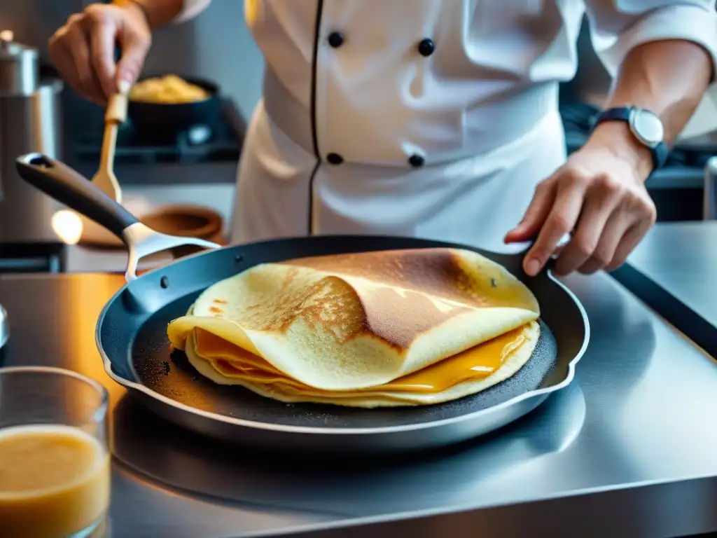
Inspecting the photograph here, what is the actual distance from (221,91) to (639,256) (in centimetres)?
195

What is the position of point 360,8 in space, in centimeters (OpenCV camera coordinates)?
(0, -42, 135)

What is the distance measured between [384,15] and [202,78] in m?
1.67

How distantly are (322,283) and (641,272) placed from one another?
0.48 metres

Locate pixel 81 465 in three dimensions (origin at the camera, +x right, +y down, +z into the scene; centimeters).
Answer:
(-20, 14, 61)

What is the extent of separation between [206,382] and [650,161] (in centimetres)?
71

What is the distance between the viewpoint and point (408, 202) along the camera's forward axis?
57.6 inches

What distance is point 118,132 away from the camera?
245 centimetres

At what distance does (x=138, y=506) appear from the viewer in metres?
0.67

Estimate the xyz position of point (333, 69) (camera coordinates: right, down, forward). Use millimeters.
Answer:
(-41, -329, 1394)

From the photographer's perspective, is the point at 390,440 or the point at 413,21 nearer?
the point at 390,440

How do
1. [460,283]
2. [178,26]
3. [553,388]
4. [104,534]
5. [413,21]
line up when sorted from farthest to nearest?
[178,26]
[413,21]
[460,283]
[553,388]
[104,534]

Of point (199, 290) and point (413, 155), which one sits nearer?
point (199, 290)

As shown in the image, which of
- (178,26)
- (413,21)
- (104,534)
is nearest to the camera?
(104,534)

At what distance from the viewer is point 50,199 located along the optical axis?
2.31m

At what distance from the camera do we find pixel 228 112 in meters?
2.71

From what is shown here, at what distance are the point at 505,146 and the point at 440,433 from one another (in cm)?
87

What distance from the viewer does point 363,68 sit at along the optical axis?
139cm

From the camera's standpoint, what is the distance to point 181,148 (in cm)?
236

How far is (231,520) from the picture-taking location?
25.6 inches

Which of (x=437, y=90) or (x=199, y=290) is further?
(x=437, y=90)

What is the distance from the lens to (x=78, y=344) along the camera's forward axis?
37.7 inches

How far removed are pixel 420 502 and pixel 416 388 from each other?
0.14 meters
